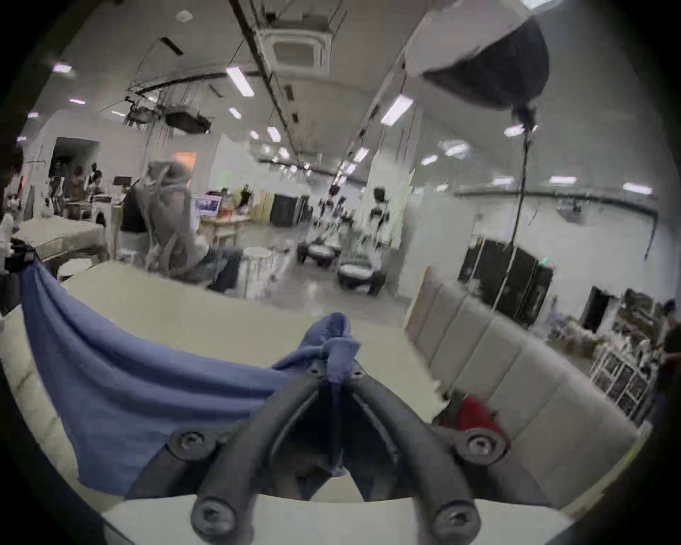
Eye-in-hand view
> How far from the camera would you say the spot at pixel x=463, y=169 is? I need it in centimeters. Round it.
597 centimeters
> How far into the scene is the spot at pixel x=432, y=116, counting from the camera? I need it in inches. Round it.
182 inches
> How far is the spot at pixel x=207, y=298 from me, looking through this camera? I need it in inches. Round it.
33 inches
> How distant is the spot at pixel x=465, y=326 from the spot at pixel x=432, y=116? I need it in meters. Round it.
6.91 meters
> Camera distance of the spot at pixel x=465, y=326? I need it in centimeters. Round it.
62 centimeters
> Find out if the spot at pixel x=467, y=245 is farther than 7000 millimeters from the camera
No
